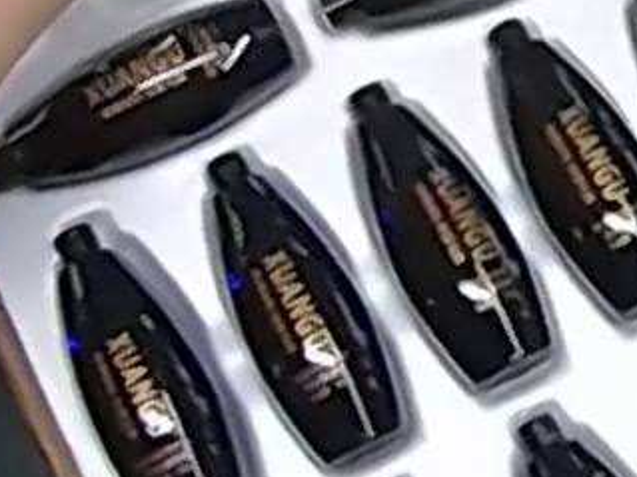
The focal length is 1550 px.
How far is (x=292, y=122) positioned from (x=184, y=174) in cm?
3.8

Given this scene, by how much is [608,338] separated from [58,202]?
7.05 inches

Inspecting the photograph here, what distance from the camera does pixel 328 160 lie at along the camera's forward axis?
0.496 metres

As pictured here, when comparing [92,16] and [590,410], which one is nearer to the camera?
[590,410]

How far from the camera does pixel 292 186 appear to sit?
19.51 inches

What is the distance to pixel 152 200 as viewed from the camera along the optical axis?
49.8 centimetres

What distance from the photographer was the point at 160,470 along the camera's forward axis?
46.0 centimetres

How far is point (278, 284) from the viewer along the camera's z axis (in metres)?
0.463

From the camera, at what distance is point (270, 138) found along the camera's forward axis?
1.637 feet

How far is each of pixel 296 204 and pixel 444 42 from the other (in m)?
0.073

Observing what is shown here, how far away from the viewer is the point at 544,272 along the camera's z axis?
1.591 feet

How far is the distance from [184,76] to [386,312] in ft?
0.321

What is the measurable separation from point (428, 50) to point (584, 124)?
63 millimetres

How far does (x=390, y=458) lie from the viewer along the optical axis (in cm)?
47.4

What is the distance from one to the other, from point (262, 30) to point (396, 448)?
0.140 meters

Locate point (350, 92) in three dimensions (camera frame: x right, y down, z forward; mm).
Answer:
(10, -47, 502)

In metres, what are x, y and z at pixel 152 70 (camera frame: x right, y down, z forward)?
(-0.052, -0.052, 0.486)

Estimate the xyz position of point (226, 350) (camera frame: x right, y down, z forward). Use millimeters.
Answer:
(-29, 35, 489)

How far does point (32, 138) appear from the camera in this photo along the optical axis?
49.7 cm
